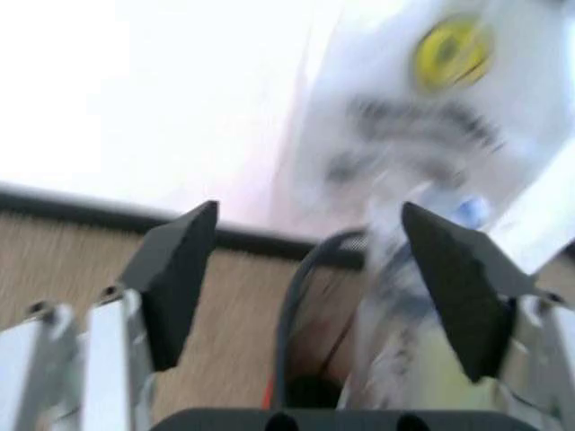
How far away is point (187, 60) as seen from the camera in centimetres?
34.3

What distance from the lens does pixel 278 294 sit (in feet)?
1.77

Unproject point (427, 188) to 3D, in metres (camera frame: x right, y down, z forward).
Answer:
(0.204, -0.032, 0.425)

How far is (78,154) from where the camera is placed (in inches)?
16.11

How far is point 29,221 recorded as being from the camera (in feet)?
1.53

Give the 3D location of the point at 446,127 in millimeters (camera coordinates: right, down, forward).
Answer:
(210, -89, 385)

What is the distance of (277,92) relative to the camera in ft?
1.23

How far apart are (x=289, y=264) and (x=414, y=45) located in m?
0.36

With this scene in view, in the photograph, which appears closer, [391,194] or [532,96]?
[532,96]

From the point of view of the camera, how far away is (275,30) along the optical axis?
1.086ft

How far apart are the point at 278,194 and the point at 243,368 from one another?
213mm

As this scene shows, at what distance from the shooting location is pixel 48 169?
0.42 metres

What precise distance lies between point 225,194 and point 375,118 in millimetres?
246

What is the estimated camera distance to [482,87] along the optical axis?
35.2cm

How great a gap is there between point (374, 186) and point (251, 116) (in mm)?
184

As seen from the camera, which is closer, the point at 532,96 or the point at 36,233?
the point at 532,96

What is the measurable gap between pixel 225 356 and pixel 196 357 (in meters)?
0.04

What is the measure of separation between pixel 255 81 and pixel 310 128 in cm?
9.3

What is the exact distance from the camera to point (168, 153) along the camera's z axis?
0.42 metres

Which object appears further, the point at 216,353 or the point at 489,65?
the point at 216,353

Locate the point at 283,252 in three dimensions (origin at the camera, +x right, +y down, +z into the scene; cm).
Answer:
(-0.7, 5.1, 56.2)
